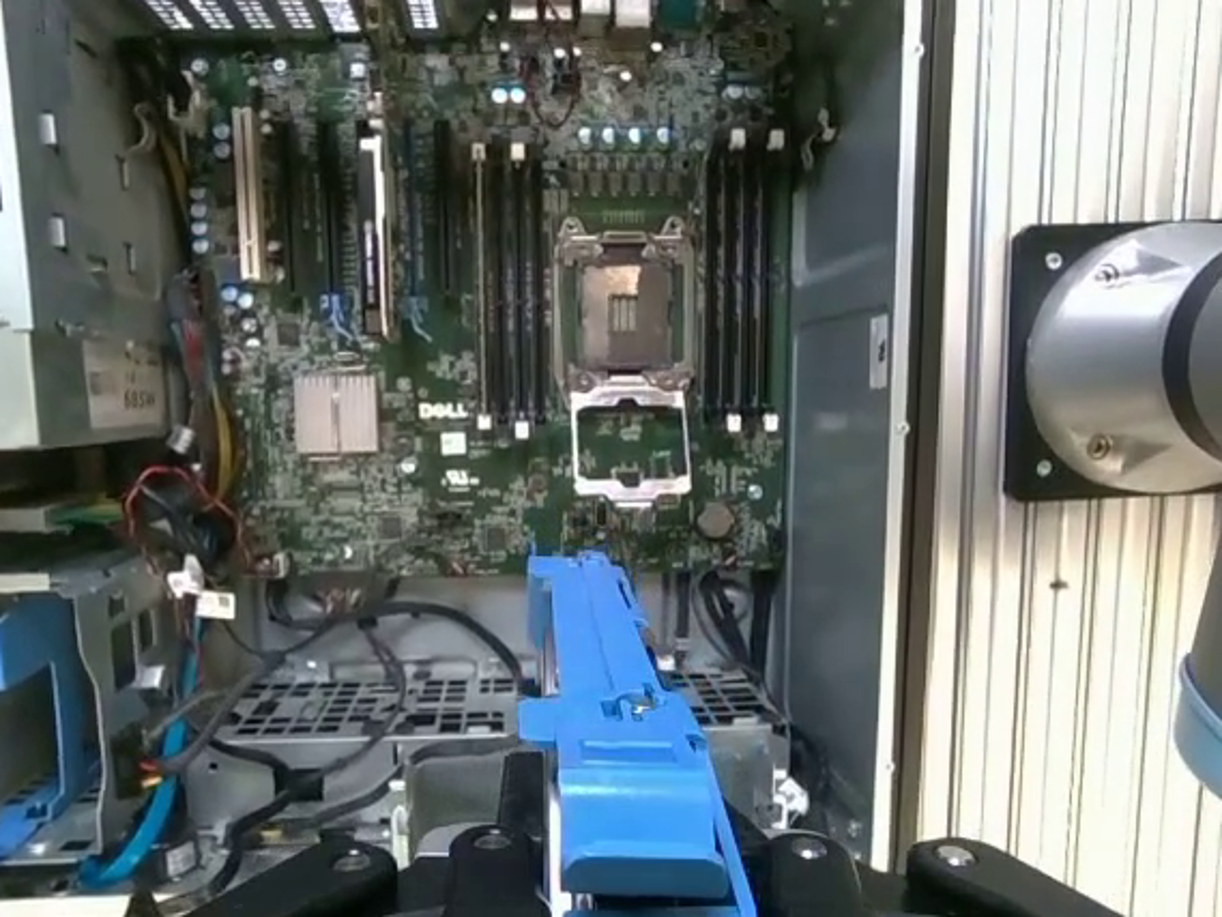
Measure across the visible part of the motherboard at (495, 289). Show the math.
Physical size ≈ 31.5 cm
Endpoints: (209, 295), (787, 283)
Size in the image = √((787 - 209)² + (295 - 283)²) = 578 px
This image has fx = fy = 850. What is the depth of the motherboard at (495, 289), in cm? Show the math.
Distance from the camera = focal length × physical size / size in the image = 850 × 31.5 / 578 = 46.3 cm
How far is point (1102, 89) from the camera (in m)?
0.487
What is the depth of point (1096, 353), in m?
0.460
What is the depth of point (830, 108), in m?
0.411
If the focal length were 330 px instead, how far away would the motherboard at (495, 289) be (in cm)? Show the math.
Distance from the camera = focal length × physical size / size in the image = 330 × 31.5 / 578 = 18.0 cm
